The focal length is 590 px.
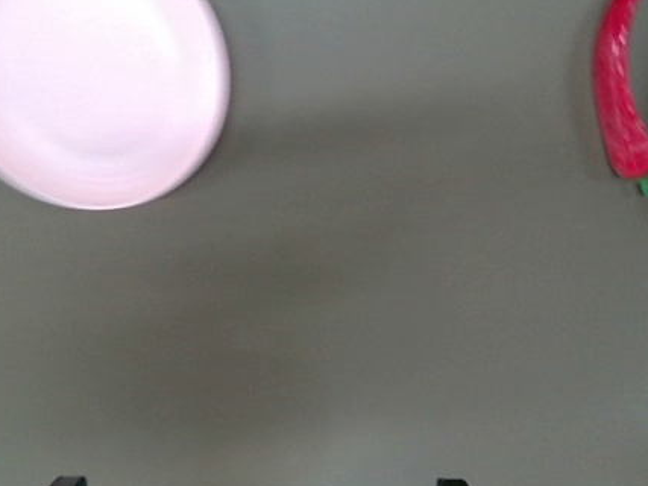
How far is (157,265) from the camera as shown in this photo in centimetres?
48.9

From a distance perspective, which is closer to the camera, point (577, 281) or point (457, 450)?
point (577, 281)

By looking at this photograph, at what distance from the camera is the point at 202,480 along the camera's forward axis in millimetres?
581

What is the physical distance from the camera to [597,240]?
1.691ft

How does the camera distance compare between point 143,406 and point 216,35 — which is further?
point 143,406

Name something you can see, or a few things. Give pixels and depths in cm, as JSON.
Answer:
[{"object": "pink plate", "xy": [76, 59], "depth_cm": 41.7}, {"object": "red chili", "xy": [621, 79], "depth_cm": 45.3}]

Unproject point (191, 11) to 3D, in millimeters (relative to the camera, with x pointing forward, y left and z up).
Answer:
(407, 91, 159)

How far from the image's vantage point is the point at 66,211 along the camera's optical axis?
1.524 feet

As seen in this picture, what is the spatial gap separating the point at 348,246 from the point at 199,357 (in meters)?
0.169

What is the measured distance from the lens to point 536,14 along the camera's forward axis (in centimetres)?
44.0

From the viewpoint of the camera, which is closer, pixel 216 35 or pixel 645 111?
pixel 216 35

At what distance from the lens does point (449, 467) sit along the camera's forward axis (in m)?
0.598

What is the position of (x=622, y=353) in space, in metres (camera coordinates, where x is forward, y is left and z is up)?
(0.563, -0.284, -0.105)

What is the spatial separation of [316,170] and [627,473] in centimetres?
47.0

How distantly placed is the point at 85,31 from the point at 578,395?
0.539 meters

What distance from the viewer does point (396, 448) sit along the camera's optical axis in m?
0.583

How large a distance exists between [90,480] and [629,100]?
591 mm

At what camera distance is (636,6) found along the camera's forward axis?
17.47 inches
